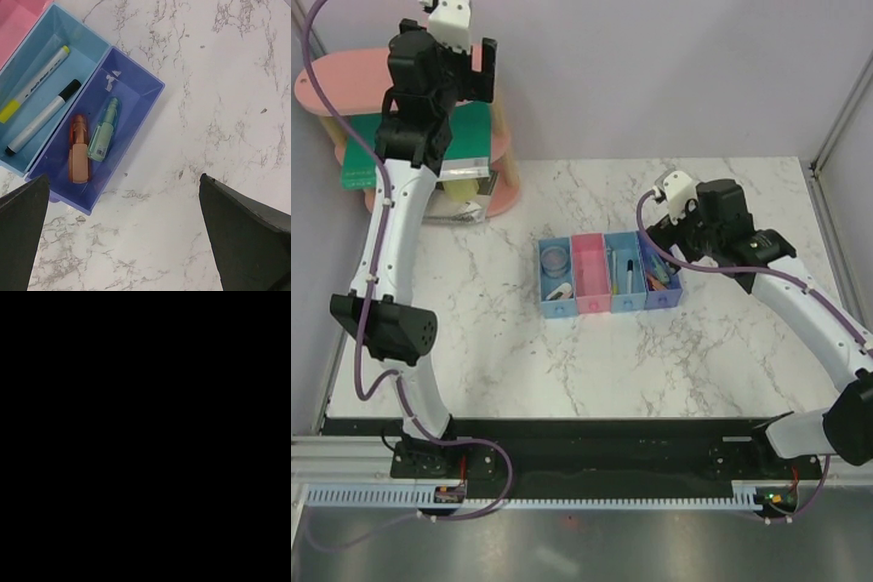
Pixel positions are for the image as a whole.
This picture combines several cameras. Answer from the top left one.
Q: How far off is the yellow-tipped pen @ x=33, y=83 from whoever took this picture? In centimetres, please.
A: 31.0
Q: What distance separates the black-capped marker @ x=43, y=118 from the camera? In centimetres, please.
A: 31.6
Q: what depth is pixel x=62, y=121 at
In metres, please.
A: 0.263
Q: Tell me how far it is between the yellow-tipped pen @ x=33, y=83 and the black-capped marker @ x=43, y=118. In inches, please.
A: 1.7
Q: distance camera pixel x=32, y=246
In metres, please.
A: 0.119
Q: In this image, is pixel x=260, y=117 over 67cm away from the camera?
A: No
